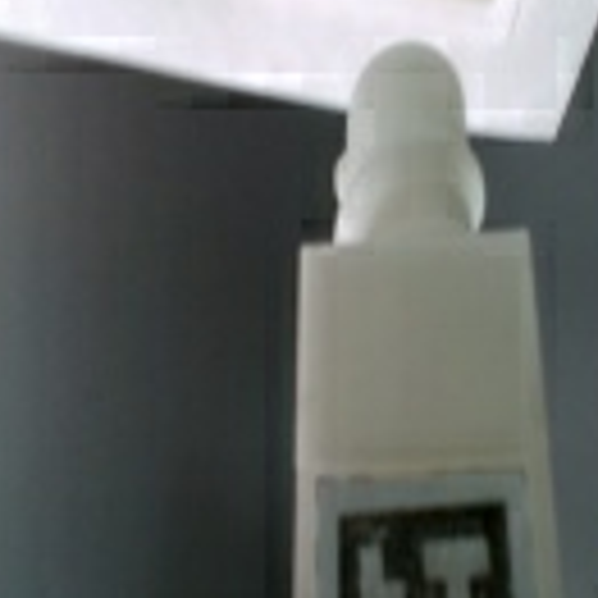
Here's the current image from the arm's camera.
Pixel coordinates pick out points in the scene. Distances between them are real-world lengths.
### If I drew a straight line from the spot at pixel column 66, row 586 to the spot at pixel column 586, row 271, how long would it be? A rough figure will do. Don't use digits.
twenty-eight centimetres

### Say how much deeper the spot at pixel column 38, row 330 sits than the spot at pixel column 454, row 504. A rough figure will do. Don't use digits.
twenty-one centimetres

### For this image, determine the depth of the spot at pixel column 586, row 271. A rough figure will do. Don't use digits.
twenty-six centimetres

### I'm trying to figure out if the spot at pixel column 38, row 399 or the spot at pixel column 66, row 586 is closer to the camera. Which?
the spot at pixel column 38, row 399

